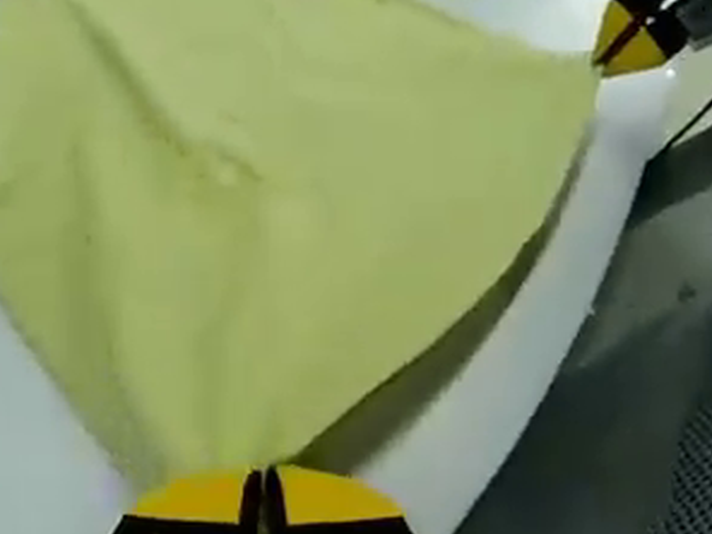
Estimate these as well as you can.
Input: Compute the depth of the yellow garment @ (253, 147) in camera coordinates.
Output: Looks like 0.228 m.
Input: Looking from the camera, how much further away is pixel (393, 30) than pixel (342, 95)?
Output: By about 0.048 m.
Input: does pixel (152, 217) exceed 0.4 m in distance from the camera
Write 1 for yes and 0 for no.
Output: 0
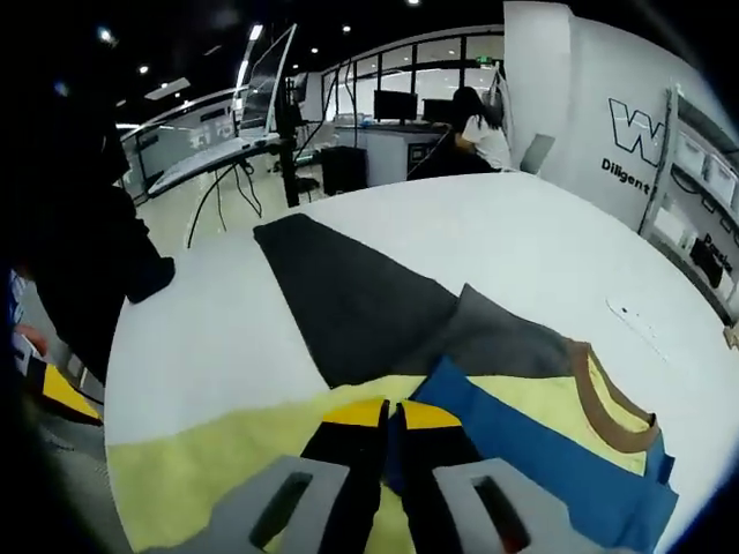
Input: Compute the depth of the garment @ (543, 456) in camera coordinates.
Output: Looks like 0.103 m.
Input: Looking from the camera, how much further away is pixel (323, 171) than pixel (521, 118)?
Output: By about 0.695 m.
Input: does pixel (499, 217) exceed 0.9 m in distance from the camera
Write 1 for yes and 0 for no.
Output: 0
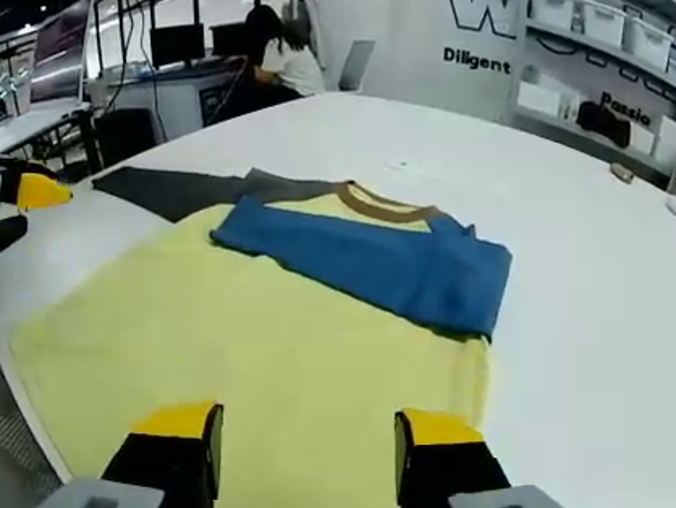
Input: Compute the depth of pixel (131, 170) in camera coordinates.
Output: Looks like 0.507 m.
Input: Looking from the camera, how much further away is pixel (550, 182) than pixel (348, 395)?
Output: By about 0.357 m.
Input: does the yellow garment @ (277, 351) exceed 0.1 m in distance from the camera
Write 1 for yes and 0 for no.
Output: 1
